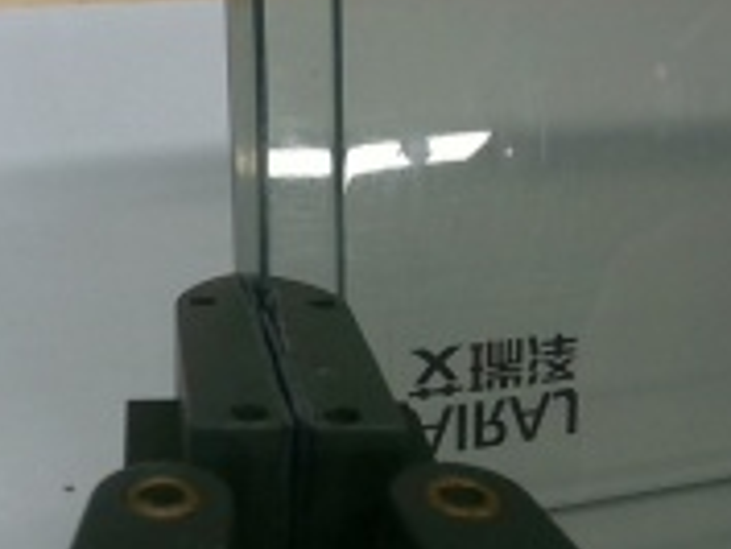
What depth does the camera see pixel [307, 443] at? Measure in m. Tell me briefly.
0.079 m or so.
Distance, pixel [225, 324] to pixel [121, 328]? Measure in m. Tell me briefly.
0.066 m or so.
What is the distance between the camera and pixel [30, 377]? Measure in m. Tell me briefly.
0.151 m or so.
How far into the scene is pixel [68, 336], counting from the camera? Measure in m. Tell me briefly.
Approximately 0.156 m.
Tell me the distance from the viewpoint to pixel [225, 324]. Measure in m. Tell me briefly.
Its depth is about 0.102 m.
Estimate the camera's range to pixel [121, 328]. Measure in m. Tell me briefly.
0.161 m, roughly.
